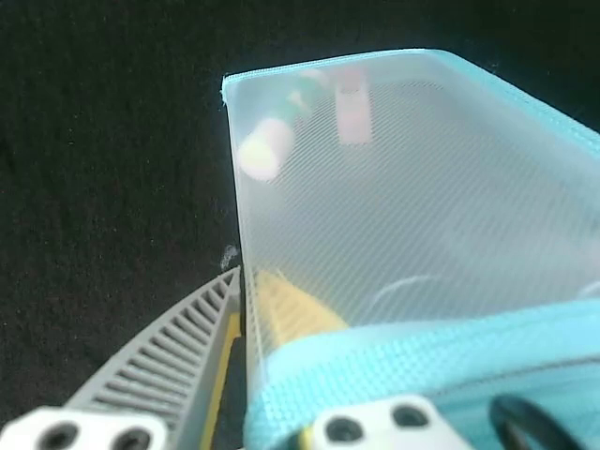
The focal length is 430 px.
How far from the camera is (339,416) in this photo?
2.84 inches

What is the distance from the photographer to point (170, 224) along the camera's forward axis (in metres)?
0.279

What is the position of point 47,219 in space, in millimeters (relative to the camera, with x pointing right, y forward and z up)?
(-159, 281, 0)

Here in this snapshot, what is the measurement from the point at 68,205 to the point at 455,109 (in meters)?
0.249

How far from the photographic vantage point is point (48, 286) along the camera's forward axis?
0.286 metres

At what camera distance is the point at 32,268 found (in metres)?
0.285

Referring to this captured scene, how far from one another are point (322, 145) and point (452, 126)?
75mm

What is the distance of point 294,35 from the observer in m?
0.272

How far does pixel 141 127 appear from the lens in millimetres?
273

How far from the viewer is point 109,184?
27.7 centimetres

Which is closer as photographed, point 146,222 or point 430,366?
point 430,366

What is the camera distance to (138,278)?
282 mm

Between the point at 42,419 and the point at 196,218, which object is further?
the point at 196,218

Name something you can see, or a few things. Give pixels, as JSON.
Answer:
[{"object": "pouch", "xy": [404, 205]}]

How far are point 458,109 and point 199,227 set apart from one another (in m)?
0.176

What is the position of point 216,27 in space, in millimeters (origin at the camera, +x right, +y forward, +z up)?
(-46, 269, 121)

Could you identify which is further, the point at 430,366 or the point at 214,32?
the point at 214,32

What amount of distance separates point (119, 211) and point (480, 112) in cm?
22.9
